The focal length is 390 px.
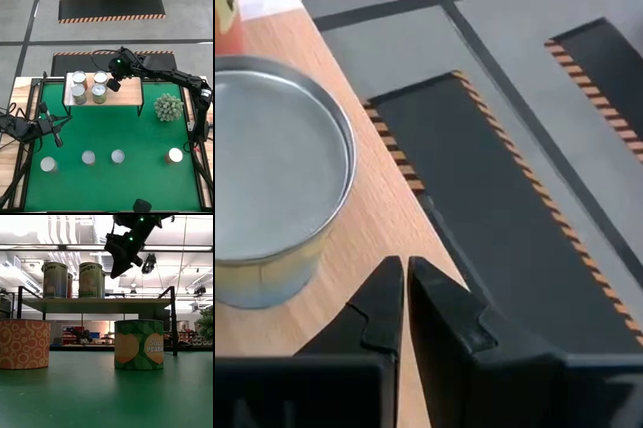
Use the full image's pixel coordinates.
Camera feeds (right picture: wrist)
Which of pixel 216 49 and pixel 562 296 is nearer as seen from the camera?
pixel 216 49

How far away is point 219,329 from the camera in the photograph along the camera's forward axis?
168 millimetres

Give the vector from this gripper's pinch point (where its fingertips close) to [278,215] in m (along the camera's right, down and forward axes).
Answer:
(-0.041, -0.018, 0.003)

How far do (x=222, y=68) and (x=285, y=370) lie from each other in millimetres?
125

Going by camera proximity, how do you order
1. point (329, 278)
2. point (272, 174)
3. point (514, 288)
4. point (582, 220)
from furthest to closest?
point (582, 220) > point (514, 288) > point (329, 278) > point (272, 174)

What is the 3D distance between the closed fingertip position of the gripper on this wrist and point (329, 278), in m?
0.10

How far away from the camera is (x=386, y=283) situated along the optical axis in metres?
0.09

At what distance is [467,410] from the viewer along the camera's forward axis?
0.204ft

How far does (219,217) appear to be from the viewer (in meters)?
0.11

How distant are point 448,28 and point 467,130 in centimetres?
49.5

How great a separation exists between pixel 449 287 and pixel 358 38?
1.56 meters

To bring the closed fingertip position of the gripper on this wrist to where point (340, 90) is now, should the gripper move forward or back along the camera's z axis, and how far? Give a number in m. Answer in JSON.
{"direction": "forward", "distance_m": 0.130}

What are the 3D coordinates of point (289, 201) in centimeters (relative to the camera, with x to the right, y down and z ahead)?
(-4.3, -0.4, 11.5)

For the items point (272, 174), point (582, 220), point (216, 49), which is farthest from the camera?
point (582, 220)

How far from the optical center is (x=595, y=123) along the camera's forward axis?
1727 mm

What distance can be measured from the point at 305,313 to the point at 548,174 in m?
1.46

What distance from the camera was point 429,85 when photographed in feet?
4.88

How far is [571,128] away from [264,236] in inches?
67.60

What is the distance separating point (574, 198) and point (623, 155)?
1.167ft

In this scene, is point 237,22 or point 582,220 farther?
point 582,220

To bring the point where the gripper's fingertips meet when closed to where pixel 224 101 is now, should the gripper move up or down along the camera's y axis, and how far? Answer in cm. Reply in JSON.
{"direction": "up", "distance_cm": 5.7}

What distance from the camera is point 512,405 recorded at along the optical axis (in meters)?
0.05

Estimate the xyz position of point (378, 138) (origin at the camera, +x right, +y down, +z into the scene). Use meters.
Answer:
(-0.032, -0.046, 0.237)

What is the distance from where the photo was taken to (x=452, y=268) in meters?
0.22

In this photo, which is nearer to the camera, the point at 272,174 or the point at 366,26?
the point at 272,174

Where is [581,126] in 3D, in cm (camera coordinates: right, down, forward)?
(62.0, -36.0, 169.4)

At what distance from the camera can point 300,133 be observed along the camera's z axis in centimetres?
12.5
